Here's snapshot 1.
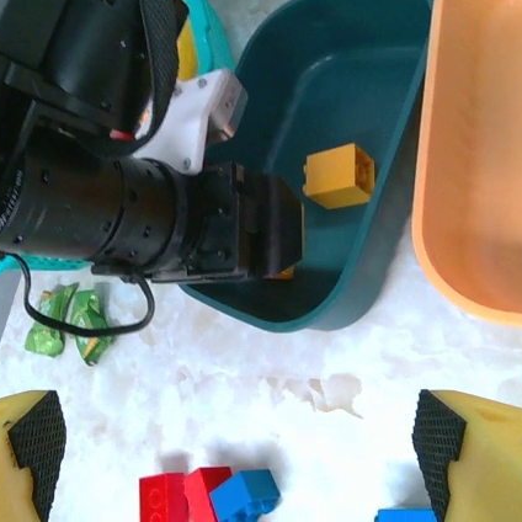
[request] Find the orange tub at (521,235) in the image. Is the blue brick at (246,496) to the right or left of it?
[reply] left
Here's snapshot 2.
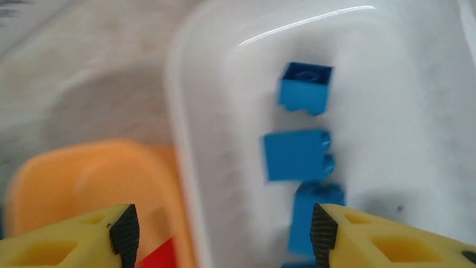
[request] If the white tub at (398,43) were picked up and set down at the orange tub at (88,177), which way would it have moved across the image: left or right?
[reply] left
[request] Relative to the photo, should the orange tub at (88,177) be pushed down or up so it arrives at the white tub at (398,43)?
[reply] up
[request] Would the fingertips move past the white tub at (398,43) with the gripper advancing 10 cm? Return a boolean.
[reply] false
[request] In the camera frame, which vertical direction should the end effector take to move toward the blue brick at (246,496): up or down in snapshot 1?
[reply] down
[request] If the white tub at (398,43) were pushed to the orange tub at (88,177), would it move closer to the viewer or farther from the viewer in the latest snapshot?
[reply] farther
